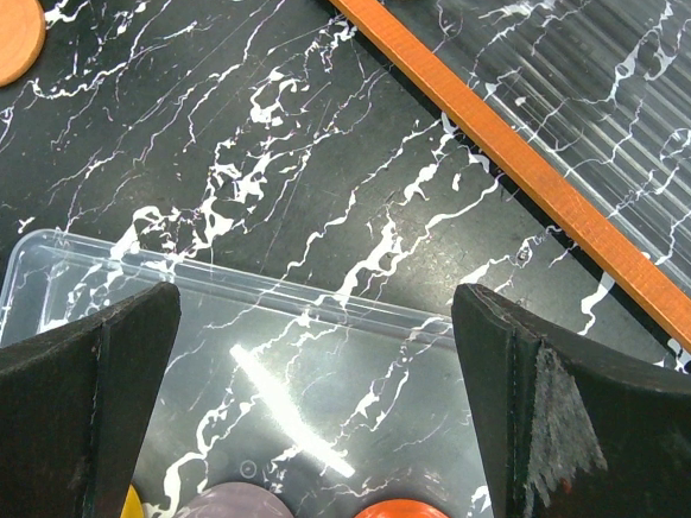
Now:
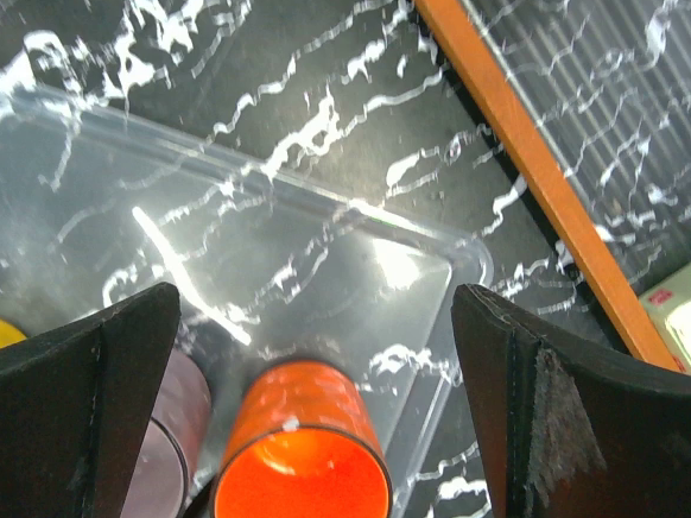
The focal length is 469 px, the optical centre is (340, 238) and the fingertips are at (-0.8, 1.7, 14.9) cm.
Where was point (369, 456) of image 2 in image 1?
out of view
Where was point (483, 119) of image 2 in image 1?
[549, 218]
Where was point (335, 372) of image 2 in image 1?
[433, 511]
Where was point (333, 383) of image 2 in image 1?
out of view
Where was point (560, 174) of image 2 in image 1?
[650, 262]
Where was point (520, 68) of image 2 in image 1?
[578, 162]
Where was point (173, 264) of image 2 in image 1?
[260, 400]
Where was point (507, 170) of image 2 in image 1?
[589, 267]
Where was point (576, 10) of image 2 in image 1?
[627, 99]
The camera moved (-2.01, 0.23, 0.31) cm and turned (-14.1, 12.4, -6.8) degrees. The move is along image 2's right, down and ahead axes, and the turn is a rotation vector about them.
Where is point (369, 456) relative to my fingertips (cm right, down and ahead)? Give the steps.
In image 1: out of view, so can't triangulate
Depth ≈ 24.4 cm
Right of the camera = (x - centre x) × depth / focal length = (369 - 340) × 24.4 / 469 = 1.5 cm
Down from the camera = (y - centre y) × depth / focal length = (456 - 238) × 24.4 / 469 = 11.3 cm
Offset = (right, down, depth) - fingertips = (1.5, 11.3, 24.4) - (-0.8, 1.7, 14.9) = (2.3, 9.6, 9.5) cm
Between the fingers? no
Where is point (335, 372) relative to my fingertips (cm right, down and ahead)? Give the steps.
In image 1: (433, 511)
Lens distortion: small
Without the rotation = (433, 511) rotated by (14.1, -12.4, 6.8) degrees = (303, 373)
Parallax in x = 303 - 335 = -32 px
Pixels from centre = 303 - 340 = -37 px
Depth = (focal length × move right - pixels from centre × move ahead) / parallax = (469 × (-2.01) - (-37) × 0.31) / (-32) = (-942.69 - (-11.47)) / (-32) = -931.22 / (-32) = 29.1 cm
Right of the camera = (x - centre x) × depth / focal length = (335 - 340) × 29.1 / 469 = -0.3 cm
Down from the camera = (y - centre y) × depth / focal length = (372 - 238) × 29.1 / 469 = 8.3 cm
Offset = (right, down, depth) - fingertips = (-0.3, 8.3, 29.1) - (-0.8, 1.7, 14.9) = (0.5, 6.6, 14.2) cm
Between the fingers? no
